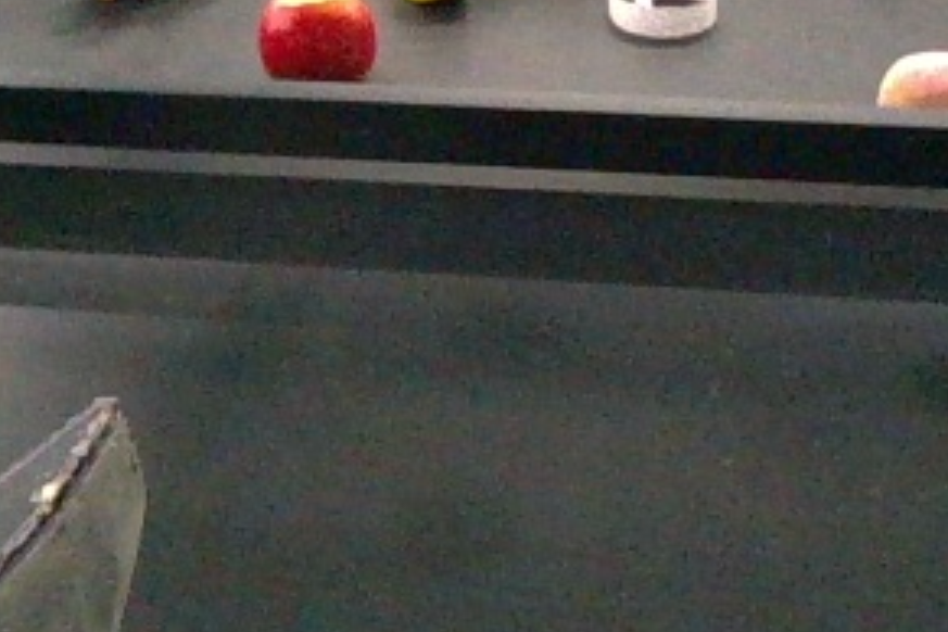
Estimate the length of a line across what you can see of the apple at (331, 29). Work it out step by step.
True size ~ 9.0 cm
Edge pixels: (262, 29), (376, 29)
Size in the image = 376 - 262 = 114 px
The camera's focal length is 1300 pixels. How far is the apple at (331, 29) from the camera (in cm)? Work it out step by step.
Depth = focal length * true size / size in the image = 1300 * 9.0 / 114 = 102.6 cm
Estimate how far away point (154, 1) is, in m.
1.220
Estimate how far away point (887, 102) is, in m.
0.969
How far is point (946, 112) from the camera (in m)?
0.895
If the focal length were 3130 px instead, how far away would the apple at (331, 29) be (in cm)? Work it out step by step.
Depth = focal length * true size / size in the image = 3130 * 9.0 / 114 = 247.1 cm
